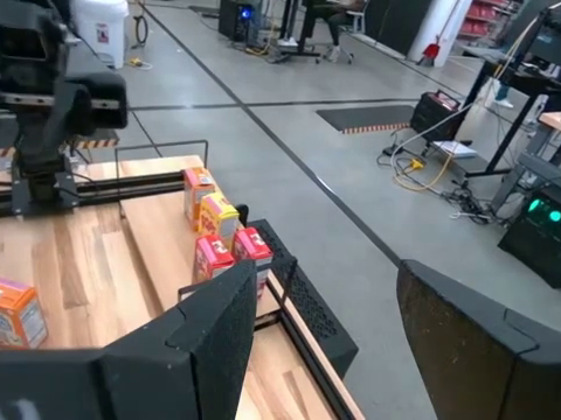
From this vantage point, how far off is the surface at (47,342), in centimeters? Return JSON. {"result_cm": 62.9}
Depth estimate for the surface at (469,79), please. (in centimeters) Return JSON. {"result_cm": 578.1}
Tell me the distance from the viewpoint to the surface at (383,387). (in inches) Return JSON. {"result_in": 62.1}
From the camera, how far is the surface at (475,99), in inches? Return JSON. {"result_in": 125.8}
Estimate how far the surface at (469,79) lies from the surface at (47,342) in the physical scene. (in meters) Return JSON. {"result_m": 6.524}
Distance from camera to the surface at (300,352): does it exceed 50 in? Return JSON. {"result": false}
